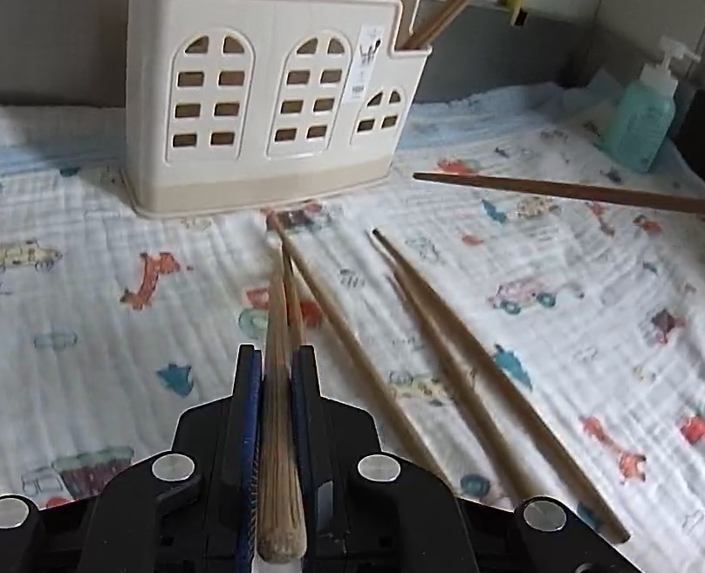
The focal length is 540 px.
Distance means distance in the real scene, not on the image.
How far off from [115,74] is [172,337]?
226 mm

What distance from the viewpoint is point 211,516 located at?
2.90 inches

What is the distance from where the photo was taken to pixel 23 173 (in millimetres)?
298

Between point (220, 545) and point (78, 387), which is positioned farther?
point (78, 387)

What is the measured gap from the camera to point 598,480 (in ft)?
0.809

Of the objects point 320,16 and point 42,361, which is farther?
point 320,16

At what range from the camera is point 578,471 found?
0.243 meters

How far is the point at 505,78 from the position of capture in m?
0.586

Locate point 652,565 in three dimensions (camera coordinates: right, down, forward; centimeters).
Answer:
(15.4, 14.3, 21.4)

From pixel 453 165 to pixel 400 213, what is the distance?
10.3cm

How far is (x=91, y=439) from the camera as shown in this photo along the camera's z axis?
0.198 meters

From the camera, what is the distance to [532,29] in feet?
1.819

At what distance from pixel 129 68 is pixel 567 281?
0.321m

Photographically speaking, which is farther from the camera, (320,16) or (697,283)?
(697,283)

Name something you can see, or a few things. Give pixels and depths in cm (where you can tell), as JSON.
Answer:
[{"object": "utensil holder", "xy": [273, 97], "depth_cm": 28.5}, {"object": "wooden chopstick", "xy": [275, 447]}]

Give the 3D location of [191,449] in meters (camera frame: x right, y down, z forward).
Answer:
(-0.027, 0.029, 0.089)

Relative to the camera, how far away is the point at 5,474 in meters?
0.173

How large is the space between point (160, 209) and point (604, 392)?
0.949ft
